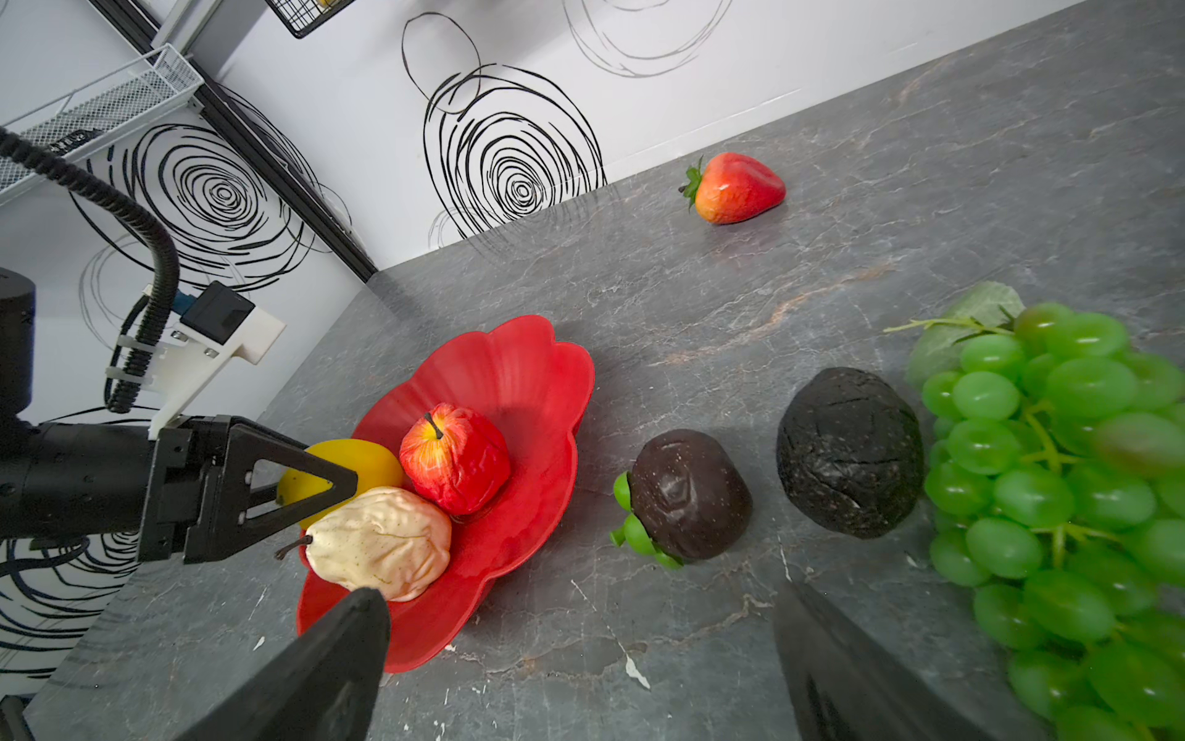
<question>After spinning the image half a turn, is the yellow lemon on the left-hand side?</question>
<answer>no</answer>
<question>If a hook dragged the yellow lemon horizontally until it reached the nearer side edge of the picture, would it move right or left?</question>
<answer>left</answer>
